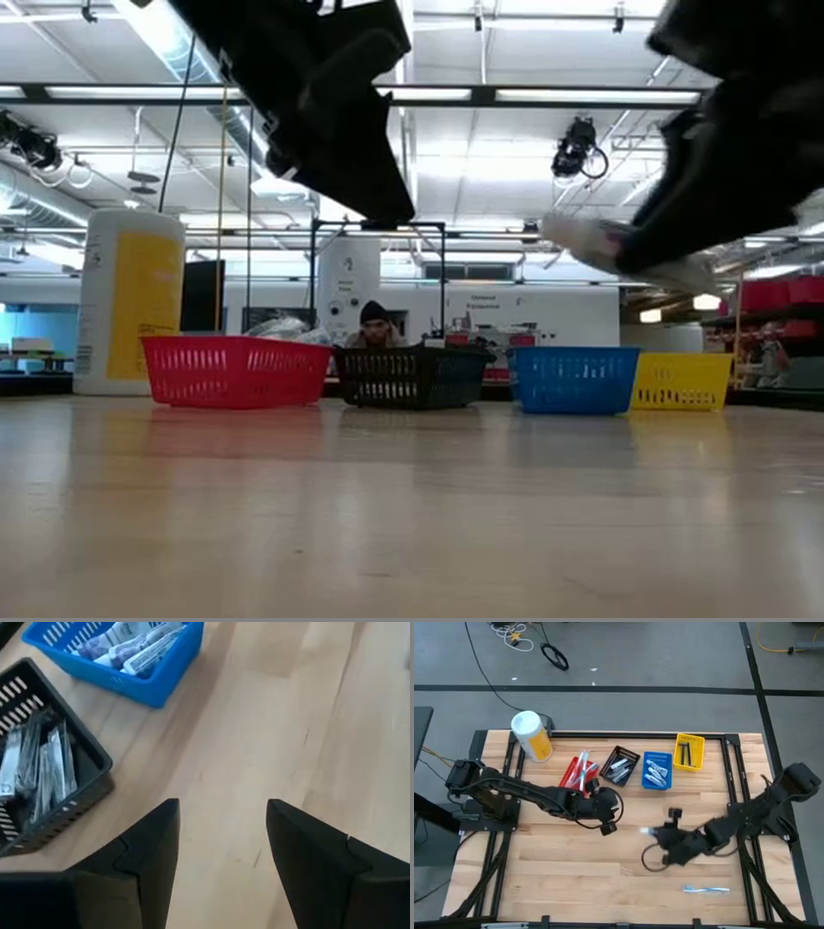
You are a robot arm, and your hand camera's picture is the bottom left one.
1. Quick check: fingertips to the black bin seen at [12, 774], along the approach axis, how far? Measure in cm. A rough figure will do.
Something like 16 centimetres.
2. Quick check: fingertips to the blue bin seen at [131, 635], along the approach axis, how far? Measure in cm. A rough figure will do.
Something like 26 centimetres.
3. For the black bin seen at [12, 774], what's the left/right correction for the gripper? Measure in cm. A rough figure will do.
Just about 18 centimetres to the left.
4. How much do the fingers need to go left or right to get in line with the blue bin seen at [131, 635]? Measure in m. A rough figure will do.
About 0.08 metres to the left.
